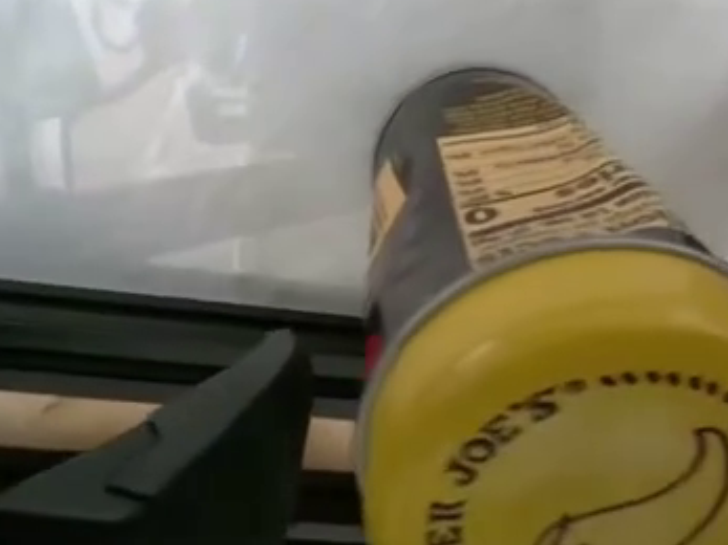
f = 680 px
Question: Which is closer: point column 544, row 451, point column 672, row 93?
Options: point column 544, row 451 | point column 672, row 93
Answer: point column 544, row 451

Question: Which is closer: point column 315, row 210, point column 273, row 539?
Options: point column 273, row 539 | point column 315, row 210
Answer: point column 273, row 539

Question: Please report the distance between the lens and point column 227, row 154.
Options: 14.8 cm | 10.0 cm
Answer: 14.8 cm

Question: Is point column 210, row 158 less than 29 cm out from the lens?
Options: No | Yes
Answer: Yes

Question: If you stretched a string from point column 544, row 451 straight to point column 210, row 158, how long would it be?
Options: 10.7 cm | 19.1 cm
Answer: 10.7 cm

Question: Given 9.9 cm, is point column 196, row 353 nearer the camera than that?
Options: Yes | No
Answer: No

